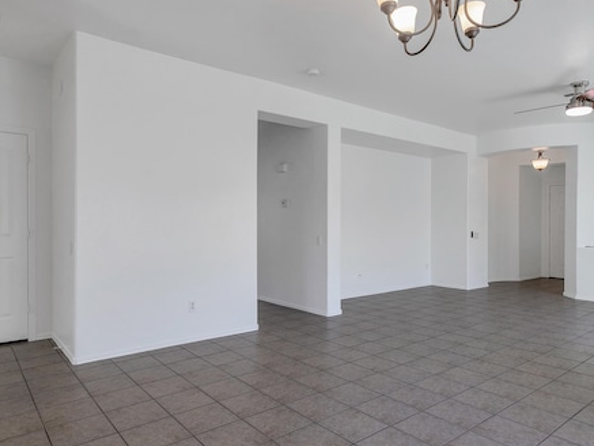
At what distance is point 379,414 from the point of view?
2.80 metres

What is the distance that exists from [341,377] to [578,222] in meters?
5.79

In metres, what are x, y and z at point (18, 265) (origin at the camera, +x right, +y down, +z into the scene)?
(-2.97, 0.46, 4.36)

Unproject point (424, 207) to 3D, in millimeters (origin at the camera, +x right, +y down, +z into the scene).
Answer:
(2609, -309, 8373)

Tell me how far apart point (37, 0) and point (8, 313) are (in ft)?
10.1

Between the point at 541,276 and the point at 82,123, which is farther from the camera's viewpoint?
the point at 541,276

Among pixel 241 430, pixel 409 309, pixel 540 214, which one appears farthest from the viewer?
pixel 540 214

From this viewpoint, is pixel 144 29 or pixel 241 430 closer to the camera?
pixel 241 430

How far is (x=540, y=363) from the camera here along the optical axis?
381cm

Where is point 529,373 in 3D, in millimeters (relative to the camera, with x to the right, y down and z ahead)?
(2042, 1322, 3569)

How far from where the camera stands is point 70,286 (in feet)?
12.5

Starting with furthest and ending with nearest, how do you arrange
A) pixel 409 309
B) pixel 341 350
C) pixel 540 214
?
pixel 540 214 → pixel 409 309 → pixel 341 350

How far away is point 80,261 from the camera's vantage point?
12.1 feet

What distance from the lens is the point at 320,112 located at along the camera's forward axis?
5.48 meters

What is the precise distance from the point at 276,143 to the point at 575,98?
157 inches

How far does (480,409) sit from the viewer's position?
2.87 metres

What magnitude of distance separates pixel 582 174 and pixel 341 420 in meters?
6.61

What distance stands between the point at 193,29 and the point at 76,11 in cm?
92

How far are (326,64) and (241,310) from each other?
2905mm

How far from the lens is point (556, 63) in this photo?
4352 millimetres

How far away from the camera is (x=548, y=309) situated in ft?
20.3

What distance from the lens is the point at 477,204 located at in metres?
7.99

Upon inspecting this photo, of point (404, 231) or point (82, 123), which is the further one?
point (404, 231)
